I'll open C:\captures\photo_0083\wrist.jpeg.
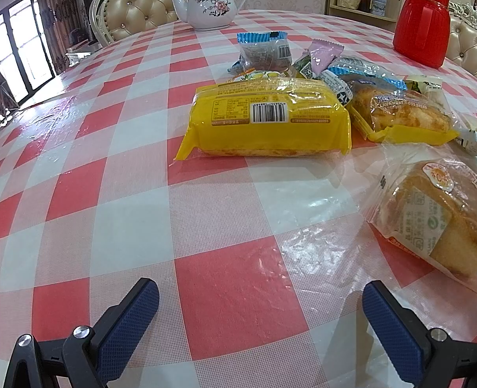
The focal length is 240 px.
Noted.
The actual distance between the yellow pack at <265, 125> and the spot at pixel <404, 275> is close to 12.4 cm.
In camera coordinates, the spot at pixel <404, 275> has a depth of 10.7 cm.
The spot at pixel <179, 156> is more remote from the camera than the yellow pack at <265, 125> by 2.3 cm.
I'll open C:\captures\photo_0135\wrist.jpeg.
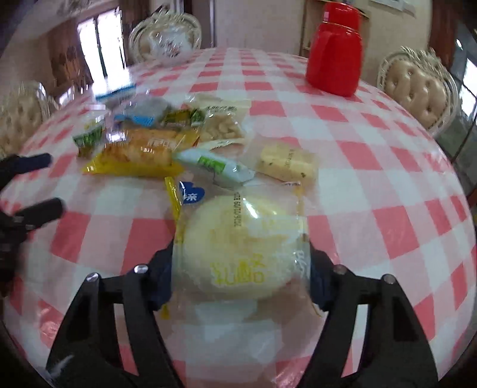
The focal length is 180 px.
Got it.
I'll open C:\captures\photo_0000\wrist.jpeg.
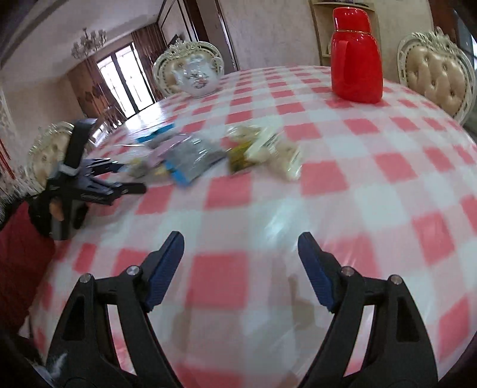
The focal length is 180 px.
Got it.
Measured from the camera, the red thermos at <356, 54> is 22.9 cm away.
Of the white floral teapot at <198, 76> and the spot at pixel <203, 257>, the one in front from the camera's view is the spot at pixel <203, 257>.
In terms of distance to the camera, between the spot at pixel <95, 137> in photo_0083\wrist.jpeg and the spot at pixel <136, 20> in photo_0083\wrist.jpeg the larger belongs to the spot at pixel <136, 20> in photo_0083\wrist.jpeg.
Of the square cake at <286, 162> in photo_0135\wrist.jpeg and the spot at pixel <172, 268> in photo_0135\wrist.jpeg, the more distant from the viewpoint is the square cake at <286, 162> in photo_0135\wrist.jpeg.
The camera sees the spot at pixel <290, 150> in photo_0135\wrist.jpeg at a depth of 16.7 cm.
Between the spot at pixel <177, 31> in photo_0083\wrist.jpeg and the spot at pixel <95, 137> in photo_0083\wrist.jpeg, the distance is 51.9 cm.
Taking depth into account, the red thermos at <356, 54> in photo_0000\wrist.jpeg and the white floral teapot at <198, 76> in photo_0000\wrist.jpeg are 48.7 cm apart.
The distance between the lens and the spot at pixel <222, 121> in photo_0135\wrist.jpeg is 19.3 cm.
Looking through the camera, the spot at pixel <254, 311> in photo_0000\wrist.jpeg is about 11.9 cm away.
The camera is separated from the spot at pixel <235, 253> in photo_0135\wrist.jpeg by 8.3 cm.
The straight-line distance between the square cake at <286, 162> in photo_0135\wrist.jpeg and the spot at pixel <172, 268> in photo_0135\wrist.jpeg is 12.5 cm.
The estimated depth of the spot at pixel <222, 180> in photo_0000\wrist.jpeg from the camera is 23.7 cm.
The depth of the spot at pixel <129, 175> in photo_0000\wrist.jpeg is 29.2 cm.
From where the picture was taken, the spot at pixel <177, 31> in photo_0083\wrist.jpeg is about 55.2 cm away.
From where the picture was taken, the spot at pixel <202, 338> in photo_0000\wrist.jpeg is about 10.7 cm away.
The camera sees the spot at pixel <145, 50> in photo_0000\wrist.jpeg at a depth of 324.6 cm.
